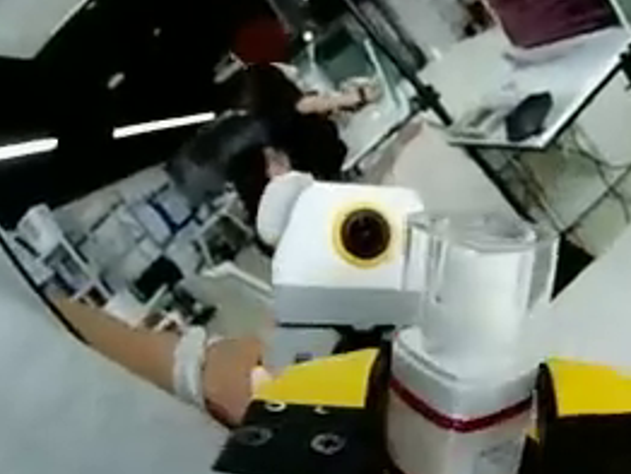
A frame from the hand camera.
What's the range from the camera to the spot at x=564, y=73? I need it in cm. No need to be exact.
about 69 cm
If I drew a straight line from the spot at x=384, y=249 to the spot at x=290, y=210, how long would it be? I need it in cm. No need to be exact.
about 5 cm
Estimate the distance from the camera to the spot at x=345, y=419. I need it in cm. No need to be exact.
about 8 cm
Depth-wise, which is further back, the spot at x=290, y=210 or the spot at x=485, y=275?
the spot at x=290, y=210
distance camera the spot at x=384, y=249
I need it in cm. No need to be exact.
about 21 cm
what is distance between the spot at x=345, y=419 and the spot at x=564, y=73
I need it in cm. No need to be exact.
about 77 cm
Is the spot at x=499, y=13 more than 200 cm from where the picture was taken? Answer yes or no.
no
